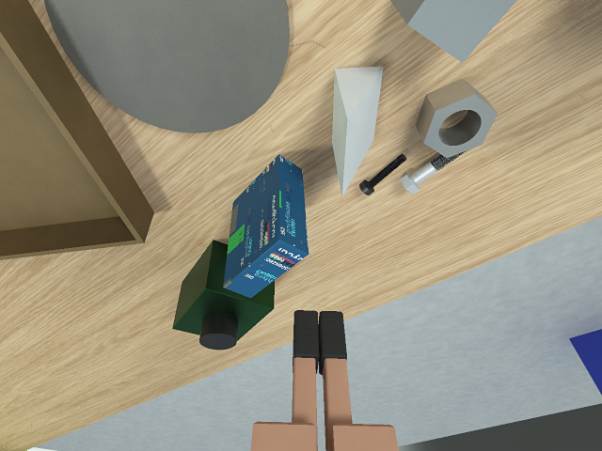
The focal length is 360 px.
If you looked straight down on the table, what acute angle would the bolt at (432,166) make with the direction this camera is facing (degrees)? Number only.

46

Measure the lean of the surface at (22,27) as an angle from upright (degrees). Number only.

0

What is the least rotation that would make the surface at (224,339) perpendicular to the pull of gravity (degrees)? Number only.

1

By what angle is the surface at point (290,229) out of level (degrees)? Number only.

90

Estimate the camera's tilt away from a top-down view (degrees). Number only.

47

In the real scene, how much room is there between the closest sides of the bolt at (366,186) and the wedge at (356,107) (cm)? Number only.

2

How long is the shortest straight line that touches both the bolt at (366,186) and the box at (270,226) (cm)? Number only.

4

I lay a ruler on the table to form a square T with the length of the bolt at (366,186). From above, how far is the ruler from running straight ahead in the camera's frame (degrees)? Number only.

51

